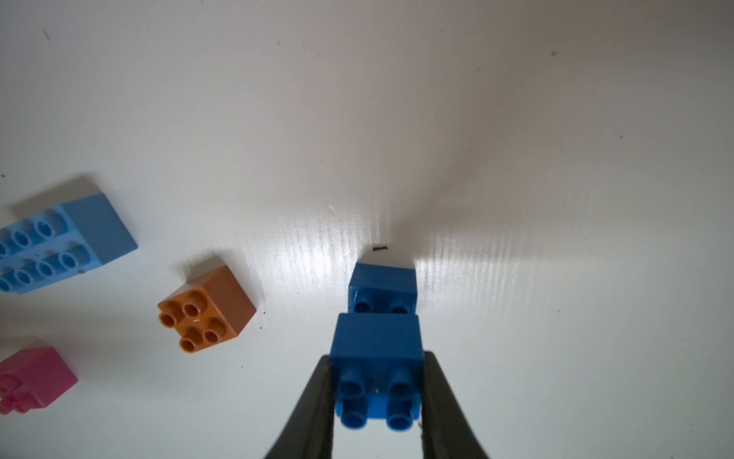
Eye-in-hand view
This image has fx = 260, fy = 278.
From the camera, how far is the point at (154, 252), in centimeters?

14.3cm, roughly.

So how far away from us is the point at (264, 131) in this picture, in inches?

It's about 4.6in away.

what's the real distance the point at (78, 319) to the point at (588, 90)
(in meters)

It's about 0.298m.

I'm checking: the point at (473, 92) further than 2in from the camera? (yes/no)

yes

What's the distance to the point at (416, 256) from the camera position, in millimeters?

132mm or so.

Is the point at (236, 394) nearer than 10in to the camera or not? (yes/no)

yes

